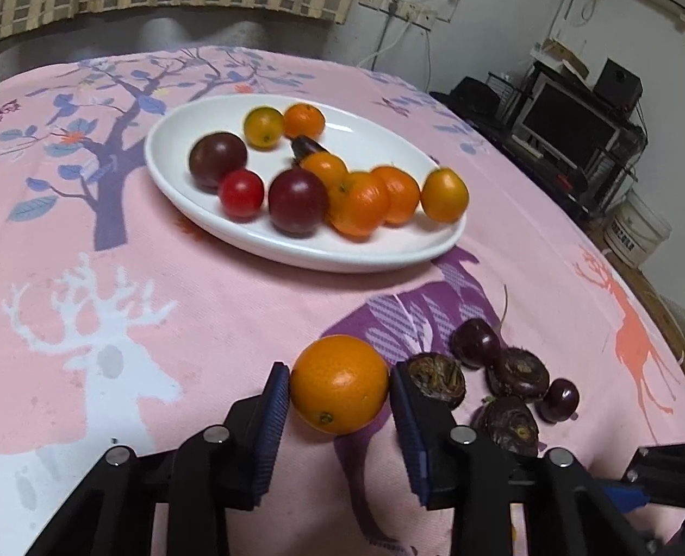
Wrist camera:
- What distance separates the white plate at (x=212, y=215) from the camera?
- 0.154 m
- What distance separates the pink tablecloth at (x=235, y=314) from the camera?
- 0.163 m
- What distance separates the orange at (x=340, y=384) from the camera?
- 0.108 m
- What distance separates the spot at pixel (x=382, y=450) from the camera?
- 0.139 m
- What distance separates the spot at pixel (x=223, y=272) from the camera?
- 0.176 m
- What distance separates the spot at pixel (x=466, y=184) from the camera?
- 0.368 m
